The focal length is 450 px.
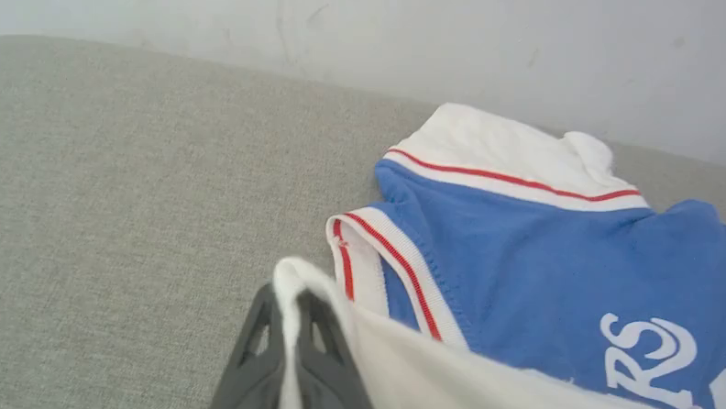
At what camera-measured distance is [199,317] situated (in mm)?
204

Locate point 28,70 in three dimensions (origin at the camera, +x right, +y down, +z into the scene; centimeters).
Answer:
(-25.9, -10.6, 32.5)

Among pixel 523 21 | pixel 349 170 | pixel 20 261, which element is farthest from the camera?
pixel 523 21

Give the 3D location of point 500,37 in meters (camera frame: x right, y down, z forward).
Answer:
(0.139, -0.172, 0.495)

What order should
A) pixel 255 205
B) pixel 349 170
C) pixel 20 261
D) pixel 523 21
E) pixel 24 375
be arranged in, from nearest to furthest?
1. pixel 24 375
2. pixel 20 261
3. pixel 255 205
4. pixel 349 170
5. pixel 523 21

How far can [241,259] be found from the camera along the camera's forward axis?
0.231m

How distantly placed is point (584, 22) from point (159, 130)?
1.371ft

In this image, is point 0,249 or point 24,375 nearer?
point 24,375

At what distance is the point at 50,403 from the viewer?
165 millimetres

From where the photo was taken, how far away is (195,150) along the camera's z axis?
0.288 m

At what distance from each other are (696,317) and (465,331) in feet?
0.437

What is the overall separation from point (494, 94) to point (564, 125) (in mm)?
94

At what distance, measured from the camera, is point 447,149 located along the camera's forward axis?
1.083 ft

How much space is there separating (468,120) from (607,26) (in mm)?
225

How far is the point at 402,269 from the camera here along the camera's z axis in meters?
0.234

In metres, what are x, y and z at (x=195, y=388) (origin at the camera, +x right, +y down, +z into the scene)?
(-0.071, 0.078, 0.182)

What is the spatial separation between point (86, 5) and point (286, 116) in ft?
1.119

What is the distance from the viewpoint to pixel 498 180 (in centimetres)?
30.7

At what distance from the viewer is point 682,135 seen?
0.567 metres

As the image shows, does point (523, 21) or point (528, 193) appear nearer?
point (528, 193)

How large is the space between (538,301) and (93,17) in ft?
1.810

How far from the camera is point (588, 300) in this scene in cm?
25.5

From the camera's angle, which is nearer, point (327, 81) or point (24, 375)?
point (24, 375)
